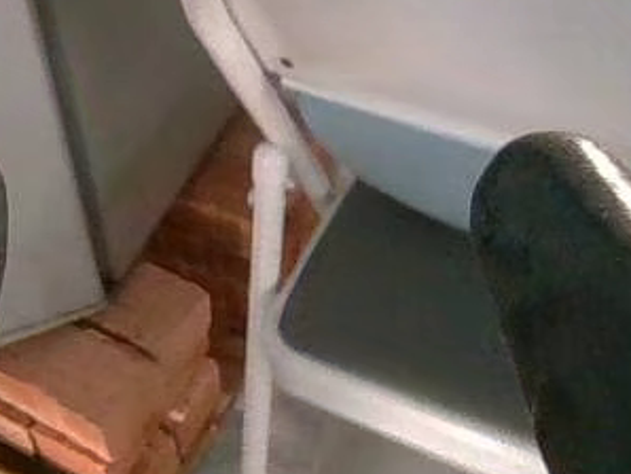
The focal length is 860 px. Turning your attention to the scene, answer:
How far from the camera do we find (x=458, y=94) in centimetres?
41.0

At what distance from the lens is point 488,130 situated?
0.431m

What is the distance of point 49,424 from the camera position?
0.847 meters

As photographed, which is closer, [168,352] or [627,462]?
[627,462]

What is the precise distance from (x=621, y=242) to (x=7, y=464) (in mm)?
944

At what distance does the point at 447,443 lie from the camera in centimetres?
54.8

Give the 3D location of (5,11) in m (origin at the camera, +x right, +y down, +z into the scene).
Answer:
(-0.209, -0.152, 0.546)

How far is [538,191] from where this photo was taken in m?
0.095

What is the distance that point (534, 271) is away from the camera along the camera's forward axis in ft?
0.314

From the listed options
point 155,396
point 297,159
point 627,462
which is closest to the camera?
point 627,462

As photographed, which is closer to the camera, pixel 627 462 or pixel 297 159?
pixel 627 462

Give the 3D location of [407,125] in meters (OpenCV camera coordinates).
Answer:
(0.048, -0.060, 0.468)

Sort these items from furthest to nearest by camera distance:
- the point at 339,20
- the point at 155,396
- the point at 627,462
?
the point at 155,396 > the point at 339,20 > the point at 627,462

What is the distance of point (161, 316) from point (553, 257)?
31.57 inches

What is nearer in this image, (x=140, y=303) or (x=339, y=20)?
(x=339, y=20)

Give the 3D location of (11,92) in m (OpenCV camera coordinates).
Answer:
(-0.214, -0.102, 0.578)

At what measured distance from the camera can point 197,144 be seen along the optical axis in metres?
0.894

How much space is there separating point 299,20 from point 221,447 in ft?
2.231

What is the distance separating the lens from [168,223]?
0.907 m

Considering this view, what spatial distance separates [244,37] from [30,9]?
0.698 feet

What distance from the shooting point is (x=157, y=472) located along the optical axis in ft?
2.761

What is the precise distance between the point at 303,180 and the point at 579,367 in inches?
19.21

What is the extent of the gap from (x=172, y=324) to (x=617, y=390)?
0.808 meters
